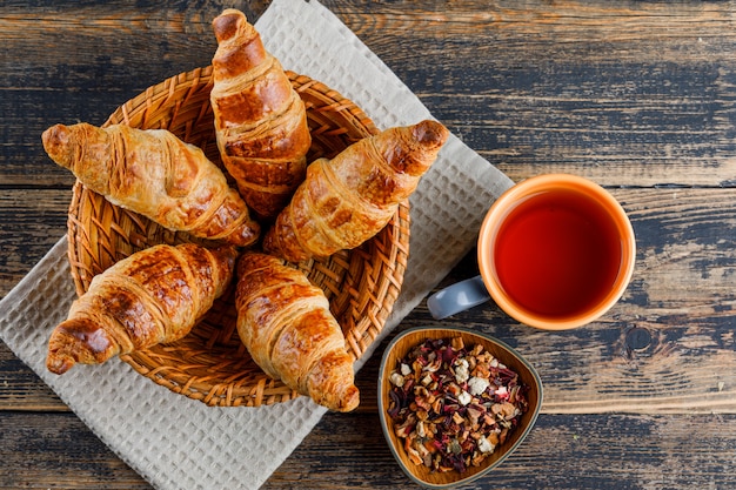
The actual length of the orange ceramic mug is close to 13.5 centimetres.
Width-wise, the orange ceramic mug comes in at 9.7 centimetres.
The wicker basket is roughly 20.5 centimetres across.
The object referred to as the baked croissant at column 153, row 179 is roughly 13.0 centimetres long.
The orange ceramic mug has a depth from the camera of 66.7 centimetres.
From where the picture was taken, the baked croissant at column 153, row 179 is about 58.9 centimetres away.
